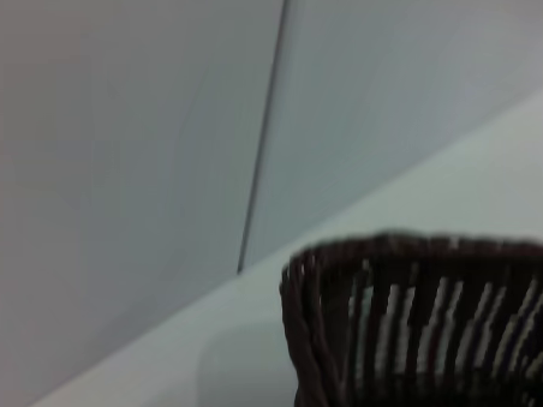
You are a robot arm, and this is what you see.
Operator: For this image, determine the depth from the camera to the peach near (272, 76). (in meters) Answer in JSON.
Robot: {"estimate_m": null}
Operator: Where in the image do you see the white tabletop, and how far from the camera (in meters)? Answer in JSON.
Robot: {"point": [151, 391], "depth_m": 0.402}
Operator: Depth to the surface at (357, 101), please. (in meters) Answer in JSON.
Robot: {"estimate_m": 0.469}
